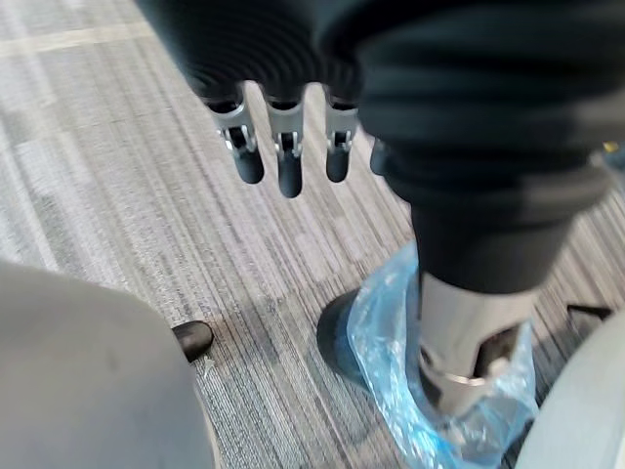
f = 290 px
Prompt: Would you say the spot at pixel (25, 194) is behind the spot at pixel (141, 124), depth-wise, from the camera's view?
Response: No

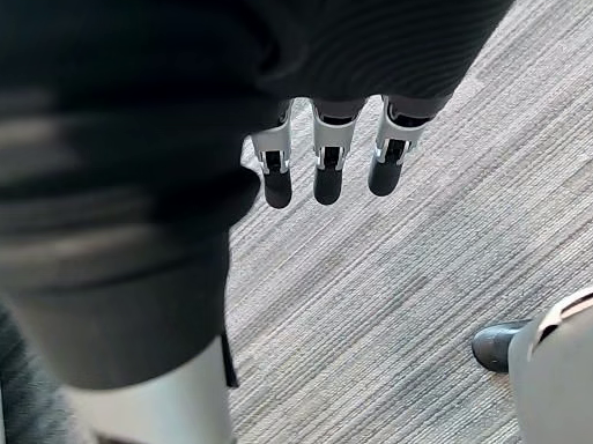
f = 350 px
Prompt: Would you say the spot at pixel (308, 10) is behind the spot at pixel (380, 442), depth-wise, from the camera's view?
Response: No

